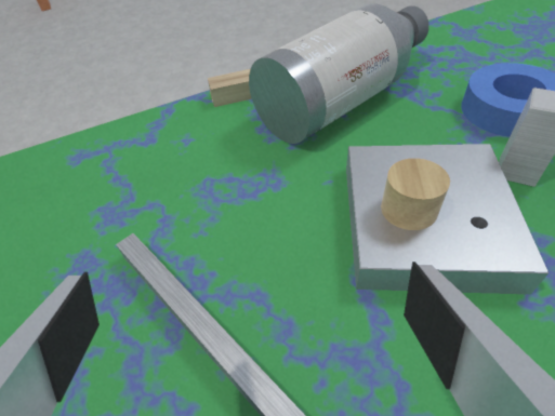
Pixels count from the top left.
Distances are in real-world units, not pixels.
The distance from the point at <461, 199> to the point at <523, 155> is 5.1 centimeters.
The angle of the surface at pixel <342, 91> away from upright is 12 deg.
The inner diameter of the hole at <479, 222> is 0.8 centimeters.
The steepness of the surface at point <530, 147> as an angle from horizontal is 90 deg.
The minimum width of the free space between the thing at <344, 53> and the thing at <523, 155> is 8.6 centimeters.
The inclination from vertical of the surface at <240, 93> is 0 deg.
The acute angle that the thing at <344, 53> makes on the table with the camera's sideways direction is 42 deg.
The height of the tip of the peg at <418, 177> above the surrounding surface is 2.3 centimeters.
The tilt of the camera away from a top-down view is 42 deg.
